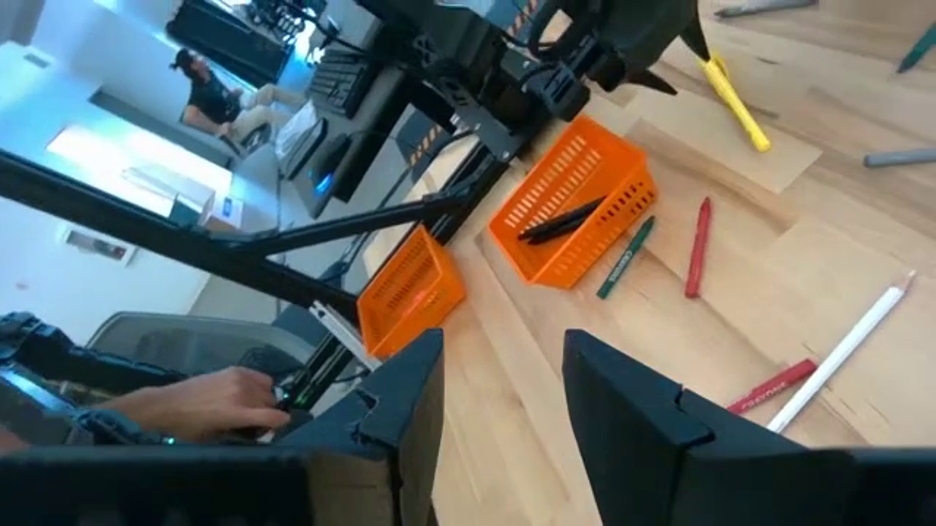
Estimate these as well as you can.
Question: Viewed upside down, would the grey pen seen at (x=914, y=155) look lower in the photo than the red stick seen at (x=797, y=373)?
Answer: yes

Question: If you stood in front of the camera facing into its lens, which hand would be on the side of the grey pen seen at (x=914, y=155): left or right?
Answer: left

